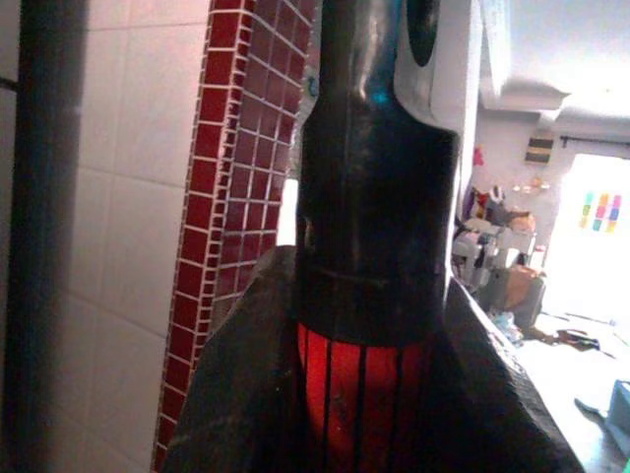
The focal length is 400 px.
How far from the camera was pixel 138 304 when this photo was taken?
621mm

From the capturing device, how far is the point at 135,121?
60.2 centimetres

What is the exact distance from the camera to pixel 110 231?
64.4 centimetres

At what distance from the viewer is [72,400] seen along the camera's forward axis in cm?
73.2

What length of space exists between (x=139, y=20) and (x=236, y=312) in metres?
0.66

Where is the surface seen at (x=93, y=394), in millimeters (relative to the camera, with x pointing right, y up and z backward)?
(-396, -284, -699)

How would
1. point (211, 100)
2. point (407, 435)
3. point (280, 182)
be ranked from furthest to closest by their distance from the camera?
point (280, 182) > point (211, 100) > point (407, 435)

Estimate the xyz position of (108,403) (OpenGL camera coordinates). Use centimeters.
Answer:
(-35.7, -29.1, -67.8)

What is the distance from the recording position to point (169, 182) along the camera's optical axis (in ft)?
1.88

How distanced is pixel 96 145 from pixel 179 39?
230 millimetres

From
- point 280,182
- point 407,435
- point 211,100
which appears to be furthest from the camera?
point 280,182

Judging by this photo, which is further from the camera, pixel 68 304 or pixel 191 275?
pixel 68 304

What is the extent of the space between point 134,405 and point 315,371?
703 mm

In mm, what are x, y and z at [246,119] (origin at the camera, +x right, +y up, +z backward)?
(-99, 154, -550)

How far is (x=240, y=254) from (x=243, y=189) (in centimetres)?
10.0

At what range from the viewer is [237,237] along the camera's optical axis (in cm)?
59.3

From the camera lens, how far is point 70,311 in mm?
714

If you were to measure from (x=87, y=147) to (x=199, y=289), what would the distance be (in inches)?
12.77

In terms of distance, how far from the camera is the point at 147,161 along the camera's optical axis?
23.39 inches

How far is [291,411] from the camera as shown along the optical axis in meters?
0.06

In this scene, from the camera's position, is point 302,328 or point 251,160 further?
point 251,160

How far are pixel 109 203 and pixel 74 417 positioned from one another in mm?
414

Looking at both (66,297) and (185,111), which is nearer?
(185,111)
